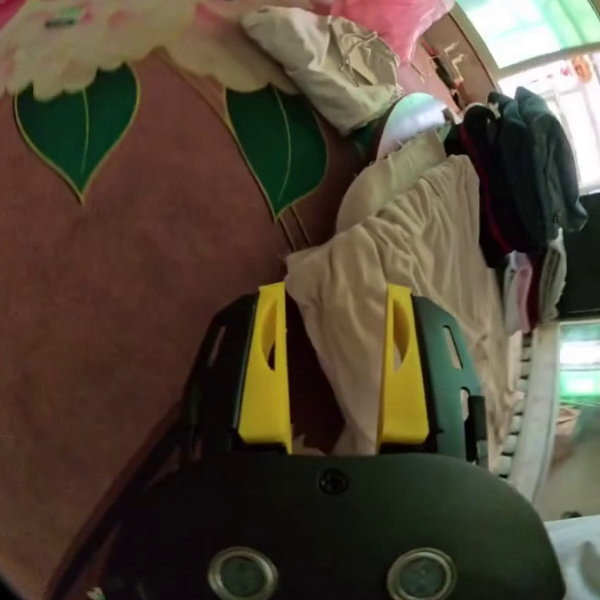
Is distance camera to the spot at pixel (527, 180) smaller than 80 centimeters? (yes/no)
Yes
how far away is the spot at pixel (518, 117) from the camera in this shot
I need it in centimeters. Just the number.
28.5
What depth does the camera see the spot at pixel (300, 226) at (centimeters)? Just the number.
30.9
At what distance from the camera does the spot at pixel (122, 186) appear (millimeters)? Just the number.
201
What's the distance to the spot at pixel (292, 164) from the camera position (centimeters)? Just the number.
30.8
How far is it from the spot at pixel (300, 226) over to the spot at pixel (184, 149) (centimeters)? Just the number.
16.8
